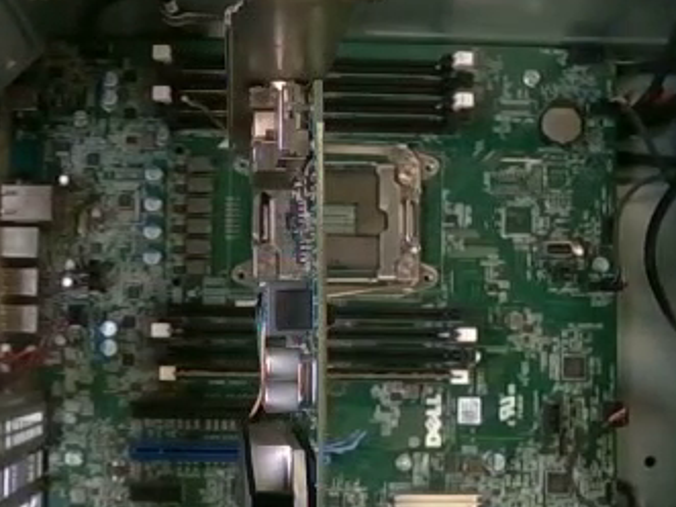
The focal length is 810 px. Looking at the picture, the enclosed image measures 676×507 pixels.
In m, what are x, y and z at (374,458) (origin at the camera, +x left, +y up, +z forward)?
(-0.018, -0.102, 0.400)

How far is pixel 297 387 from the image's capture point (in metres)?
0.160

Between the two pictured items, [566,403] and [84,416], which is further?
[566,403]

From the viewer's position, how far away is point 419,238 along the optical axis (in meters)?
0.416

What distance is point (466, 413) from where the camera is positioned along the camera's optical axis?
16.11 inches

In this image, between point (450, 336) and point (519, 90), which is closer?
point (450, 336)

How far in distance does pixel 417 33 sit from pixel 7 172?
8.36 inches

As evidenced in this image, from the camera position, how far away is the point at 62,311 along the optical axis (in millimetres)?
383

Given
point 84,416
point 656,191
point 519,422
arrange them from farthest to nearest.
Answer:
point 656,191 → point 519,422 → point 84,416

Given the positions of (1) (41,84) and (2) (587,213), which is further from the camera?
(2) (587,213)

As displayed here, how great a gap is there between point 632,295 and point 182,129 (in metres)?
0.243

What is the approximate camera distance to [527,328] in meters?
0.419

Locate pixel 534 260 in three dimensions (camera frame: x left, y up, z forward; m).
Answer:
(-0.097, -0.005, 0.424)

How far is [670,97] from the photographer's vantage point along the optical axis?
0.449 metres

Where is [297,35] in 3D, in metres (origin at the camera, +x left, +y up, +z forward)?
(0.008, 0.040, 0.154)

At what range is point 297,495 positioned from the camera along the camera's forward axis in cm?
14.9

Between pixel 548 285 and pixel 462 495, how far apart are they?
114 mm

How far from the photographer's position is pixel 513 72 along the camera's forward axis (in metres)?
0.434

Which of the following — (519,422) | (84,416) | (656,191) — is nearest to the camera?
(84,416)

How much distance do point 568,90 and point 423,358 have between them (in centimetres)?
15.5

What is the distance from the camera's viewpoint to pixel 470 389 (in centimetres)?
41.1

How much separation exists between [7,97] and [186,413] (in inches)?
6.74
